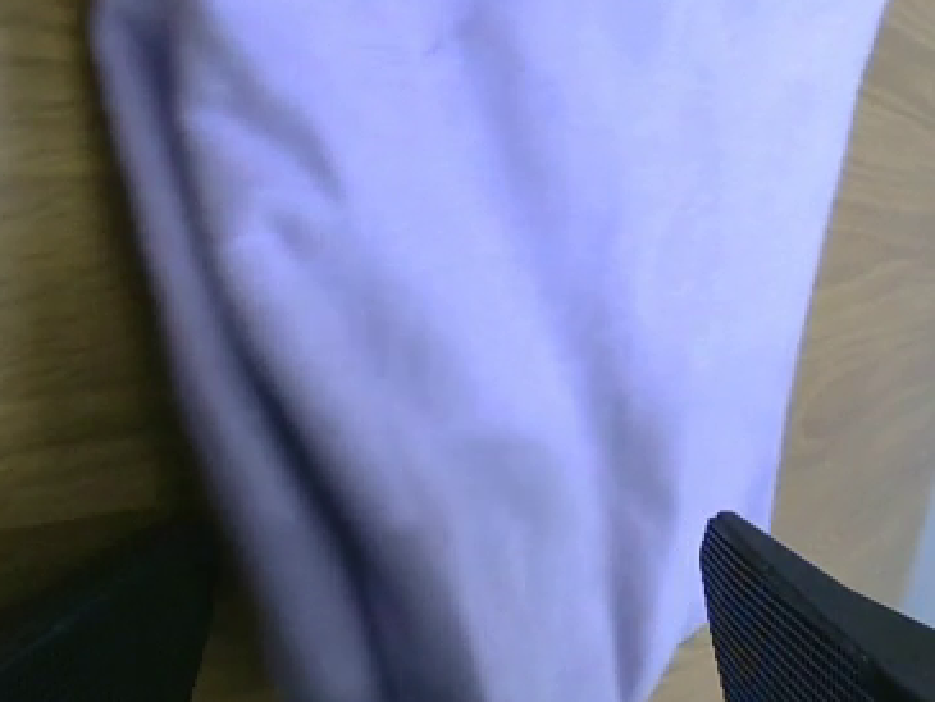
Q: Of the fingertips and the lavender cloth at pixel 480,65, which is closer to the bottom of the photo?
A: The fingertips are closer to the bottom edge than the lavender cloth at pixel 480,65.
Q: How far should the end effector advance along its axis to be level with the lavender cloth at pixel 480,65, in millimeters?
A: The axial distance from the jaws to the lavender cloth at pixel 480,65 is 57 mm.
